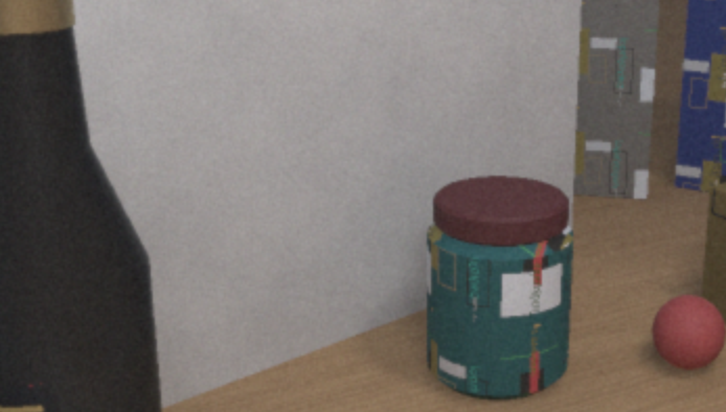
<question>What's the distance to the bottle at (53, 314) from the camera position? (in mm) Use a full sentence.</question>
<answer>The z-distance from the camera to the bottle at (53, 314) is 310 mm.</answer>
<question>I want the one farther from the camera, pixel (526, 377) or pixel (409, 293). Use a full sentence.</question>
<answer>Of pixel (526, 377) and pixel (409, 293), the camera is farther from pixel (409, 293).</answer>
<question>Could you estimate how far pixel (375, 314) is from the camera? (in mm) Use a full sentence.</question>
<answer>The depth at pixel (375, 314) is 597 mm.</answer>
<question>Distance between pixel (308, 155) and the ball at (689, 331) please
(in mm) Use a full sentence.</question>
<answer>From pixel (308, 155) to the ball at (689, 331) it is 219 mm.</answer>
